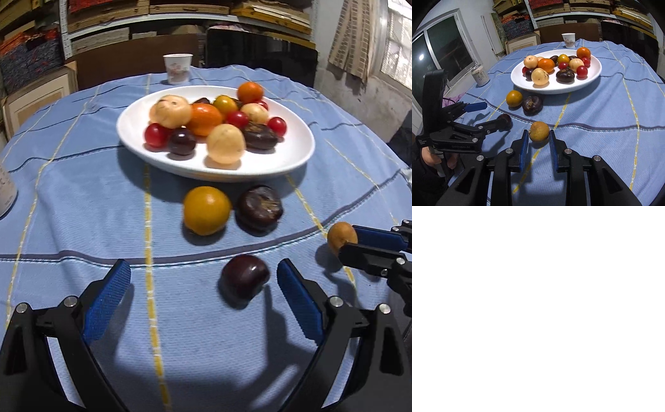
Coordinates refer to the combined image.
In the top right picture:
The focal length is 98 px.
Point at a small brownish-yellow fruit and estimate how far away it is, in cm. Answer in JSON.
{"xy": [539, 131], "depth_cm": 12.3}
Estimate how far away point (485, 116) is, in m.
0.23
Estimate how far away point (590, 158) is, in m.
0.07
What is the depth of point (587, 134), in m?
0.13
